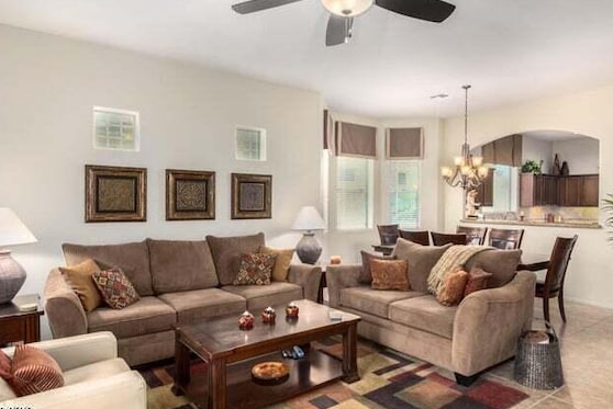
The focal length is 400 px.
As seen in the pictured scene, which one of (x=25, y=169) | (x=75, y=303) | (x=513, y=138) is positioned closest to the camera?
(x=75, y=303)

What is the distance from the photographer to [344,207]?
6715 millimetres

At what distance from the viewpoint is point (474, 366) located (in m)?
2.89

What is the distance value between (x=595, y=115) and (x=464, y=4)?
3403 mm

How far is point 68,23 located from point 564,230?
6283 mm

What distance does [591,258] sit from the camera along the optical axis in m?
5.24

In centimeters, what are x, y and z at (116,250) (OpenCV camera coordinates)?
(-176, 43, 372)

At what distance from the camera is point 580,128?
5286 millimetres

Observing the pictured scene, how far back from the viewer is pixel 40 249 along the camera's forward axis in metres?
3.61

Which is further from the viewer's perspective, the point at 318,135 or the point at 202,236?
the point at 318,135

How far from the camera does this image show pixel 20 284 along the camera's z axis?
3.04 metres

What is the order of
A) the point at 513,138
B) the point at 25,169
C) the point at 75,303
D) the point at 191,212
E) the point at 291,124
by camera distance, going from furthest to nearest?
the point at 513,138
the point at 291,124
the point at 191,212
the point at 25,169
the point at 75,303

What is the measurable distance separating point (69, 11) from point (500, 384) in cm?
435

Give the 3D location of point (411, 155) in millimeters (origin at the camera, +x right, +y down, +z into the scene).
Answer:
(1839, -870, 7011)

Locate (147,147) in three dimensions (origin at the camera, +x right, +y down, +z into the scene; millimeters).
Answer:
(-1656, -597, 4172)

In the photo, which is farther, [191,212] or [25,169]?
[191,212]

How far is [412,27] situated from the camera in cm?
339

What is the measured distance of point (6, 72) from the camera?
3.43 meters

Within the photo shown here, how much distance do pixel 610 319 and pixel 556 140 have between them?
558cm

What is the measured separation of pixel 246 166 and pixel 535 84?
374 centimetres

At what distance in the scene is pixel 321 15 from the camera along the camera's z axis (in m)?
3.19

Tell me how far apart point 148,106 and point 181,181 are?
843mm

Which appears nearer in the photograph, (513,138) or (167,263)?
(167,263)
